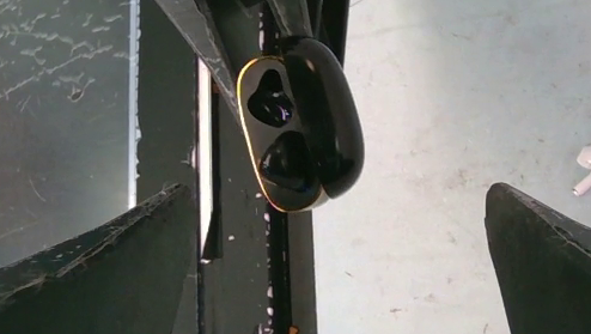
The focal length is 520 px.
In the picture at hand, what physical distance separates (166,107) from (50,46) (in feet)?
0.502

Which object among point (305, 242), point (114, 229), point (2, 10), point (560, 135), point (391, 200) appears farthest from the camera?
point (2, 10)

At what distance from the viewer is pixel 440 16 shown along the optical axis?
0.343 meters

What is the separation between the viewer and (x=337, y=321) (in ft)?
1.183

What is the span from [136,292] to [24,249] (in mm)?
429

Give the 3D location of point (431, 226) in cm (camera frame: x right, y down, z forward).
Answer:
(9.0, 3.9, 33.7)

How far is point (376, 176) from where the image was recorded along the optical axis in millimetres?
356

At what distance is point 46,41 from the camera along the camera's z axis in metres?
0.498

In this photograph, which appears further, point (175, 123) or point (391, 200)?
point (175, 123)

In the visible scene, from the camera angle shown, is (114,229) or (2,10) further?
(2,10)

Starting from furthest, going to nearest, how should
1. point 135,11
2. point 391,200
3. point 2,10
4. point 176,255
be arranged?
point 2,10, point 135,11, point 391,200, point 176,255

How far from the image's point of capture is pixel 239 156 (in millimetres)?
400

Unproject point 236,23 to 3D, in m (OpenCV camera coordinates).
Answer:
(-0.023, -0.057, 0.205)

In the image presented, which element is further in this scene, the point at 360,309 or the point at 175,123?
the point at 175,123

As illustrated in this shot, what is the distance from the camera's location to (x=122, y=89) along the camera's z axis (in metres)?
0.453

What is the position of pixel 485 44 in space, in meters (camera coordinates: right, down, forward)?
(0.127, -0.081, 0.329)

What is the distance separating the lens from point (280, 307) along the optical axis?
382mm

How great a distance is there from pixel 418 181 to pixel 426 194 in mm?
10

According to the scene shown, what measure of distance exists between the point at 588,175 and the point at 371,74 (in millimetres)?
156

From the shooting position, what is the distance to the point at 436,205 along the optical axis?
33.7 cm

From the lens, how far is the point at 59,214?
1.547 ft

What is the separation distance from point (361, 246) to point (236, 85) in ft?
0.666

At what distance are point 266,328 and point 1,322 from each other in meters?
0.323
